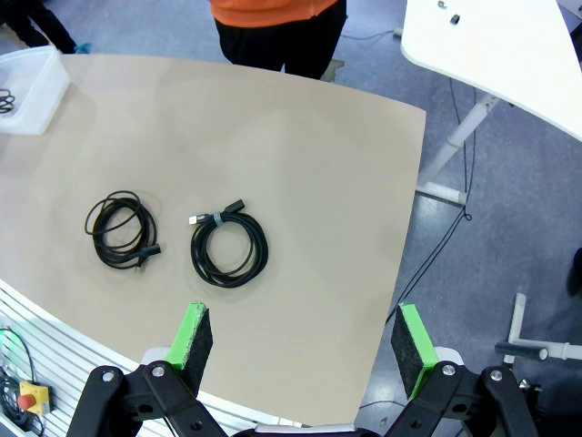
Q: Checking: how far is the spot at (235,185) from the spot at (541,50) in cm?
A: 93.8cm
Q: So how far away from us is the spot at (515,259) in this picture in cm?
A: 138.3cm
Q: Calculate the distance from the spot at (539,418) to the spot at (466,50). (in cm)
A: 159.8cm
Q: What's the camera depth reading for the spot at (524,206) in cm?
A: 144.1cm
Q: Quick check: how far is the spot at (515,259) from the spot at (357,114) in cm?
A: 132.2cm
